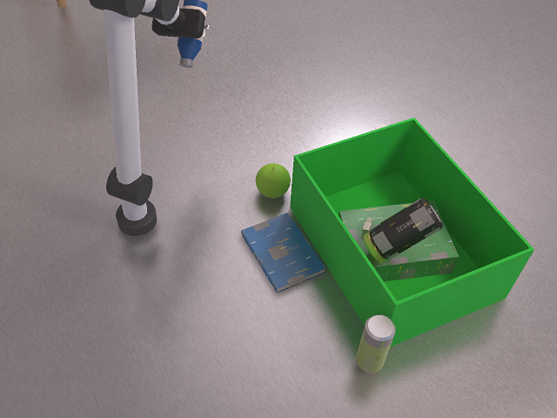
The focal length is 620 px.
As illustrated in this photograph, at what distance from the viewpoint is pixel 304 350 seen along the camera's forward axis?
4.012 ft

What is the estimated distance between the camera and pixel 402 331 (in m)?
1.203

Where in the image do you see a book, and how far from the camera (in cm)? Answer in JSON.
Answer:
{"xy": [283, 252], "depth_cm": 135.2}

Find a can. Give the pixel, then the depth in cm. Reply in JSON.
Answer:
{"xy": [375, 343], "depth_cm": 110.9}

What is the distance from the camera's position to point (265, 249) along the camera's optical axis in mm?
1355

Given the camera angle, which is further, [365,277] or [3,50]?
[3,50]

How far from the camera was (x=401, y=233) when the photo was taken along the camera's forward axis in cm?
122.1

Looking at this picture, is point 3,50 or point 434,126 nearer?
point 434,126

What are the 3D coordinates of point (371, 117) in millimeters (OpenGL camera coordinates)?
(245, 243, -1669)

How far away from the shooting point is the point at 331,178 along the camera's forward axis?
1435mm

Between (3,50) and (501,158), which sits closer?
(501,158)

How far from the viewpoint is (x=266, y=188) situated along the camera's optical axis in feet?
4.677

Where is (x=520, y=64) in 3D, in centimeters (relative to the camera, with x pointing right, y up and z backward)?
(69.5, 41.6, -183.7)

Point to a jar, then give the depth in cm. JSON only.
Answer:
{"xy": [402, 231], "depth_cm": 122.0}

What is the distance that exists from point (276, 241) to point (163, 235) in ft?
0.836

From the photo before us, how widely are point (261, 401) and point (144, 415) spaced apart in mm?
216

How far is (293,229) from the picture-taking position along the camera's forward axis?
4.572 feet

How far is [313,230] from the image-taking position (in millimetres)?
1359

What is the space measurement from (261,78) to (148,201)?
1.820ft

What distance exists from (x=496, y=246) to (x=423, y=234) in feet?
0.565
